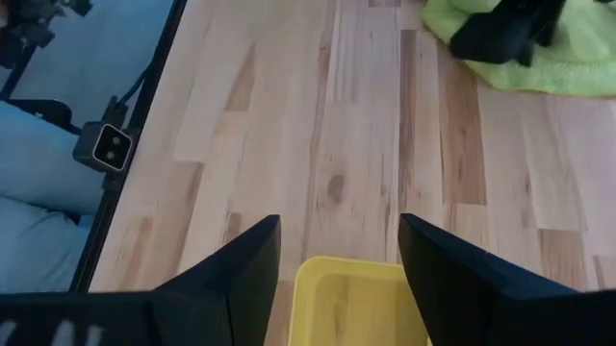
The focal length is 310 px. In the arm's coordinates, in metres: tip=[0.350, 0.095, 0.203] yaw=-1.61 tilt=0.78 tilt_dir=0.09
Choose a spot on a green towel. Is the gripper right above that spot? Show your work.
Green towel: at (572, 70)
Going straight down, the gripper lands at: (348, 280)
Offset right in the image ≈ 0.263 m
Offset up in the image ≈ 0.223 m
Image right, in the arm's axes = (cos(yaw), sin(yaw)) = (cos(-1.61), sin(-1.61)) = (-0.039, -0.999)
Image up, in the arm's axes = (-sin(yaw), cos(yaw)) = (0.999, -0.039)
Move = offset right × image right + offset up × image up = 0.263 × (-0.039, -0.999) + 0.223 × (0.999, -0.039) = (0.213, -0.271) m
Target = tip + move = (0.350, 0.095) + (0.213, -0.271) = (0.563, -0.176) m
Distance to move = √(0.213² + (-0.271)²) = 0.345 m
Lined up (within 0.02 m)? 0.345 ≥ 0.02, so no
